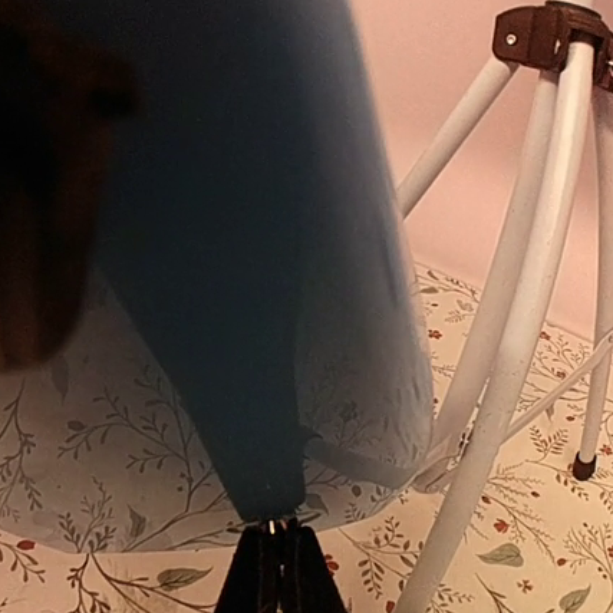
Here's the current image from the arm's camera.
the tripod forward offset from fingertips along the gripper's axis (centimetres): 10.9
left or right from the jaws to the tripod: right
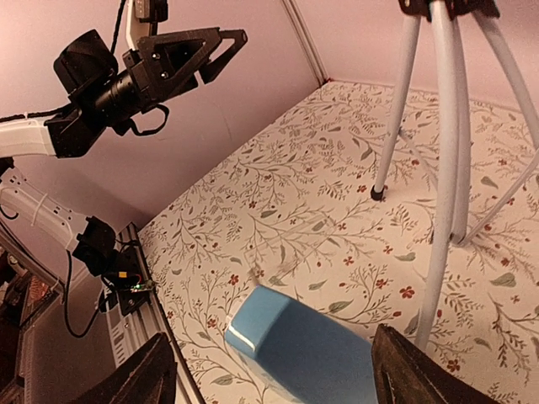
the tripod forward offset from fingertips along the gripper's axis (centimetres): 8.4
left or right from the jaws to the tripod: right
